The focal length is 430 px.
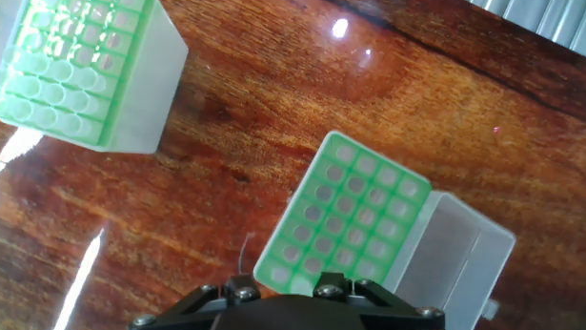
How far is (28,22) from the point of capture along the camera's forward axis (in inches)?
12.29

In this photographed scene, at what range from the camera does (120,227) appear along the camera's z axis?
443 mm

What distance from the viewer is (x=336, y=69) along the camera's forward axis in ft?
1.487

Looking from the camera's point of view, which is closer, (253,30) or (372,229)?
(372,229)

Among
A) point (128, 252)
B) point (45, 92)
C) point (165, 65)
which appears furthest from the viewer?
point (128, 252)

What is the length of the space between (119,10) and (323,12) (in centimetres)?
21.7

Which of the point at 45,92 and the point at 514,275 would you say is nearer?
the point at 45,92

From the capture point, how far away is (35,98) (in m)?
0.302

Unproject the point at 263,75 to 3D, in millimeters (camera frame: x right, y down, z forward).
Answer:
(-31, -94, 452)

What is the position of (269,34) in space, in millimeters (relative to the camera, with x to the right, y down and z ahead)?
(-25, -137, 453)

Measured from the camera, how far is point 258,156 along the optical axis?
1.472 ft

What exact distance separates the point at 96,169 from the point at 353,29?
0.998ft

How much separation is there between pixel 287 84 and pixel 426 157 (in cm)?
16.5

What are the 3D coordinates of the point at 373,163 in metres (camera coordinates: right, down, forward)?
(0.059, -0.001, 0.316)

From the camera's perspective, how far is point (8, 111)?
0.988 feet

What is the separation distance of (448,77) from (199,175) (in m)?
0.281

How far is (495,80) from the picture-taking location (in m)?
0.456

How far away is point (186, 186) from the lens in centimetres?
44.6

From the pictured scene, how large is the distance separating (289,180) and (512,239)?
0.211 m

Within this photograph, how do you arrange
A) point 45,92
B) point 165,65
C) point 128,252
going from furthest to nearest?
point 128,252
point 165,65
point 45,92

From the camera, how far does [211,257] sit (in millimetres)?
444

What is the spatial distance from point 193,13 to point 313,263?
29.4cm

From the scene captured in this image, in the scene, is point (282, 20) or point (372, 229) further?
point (282, 20)
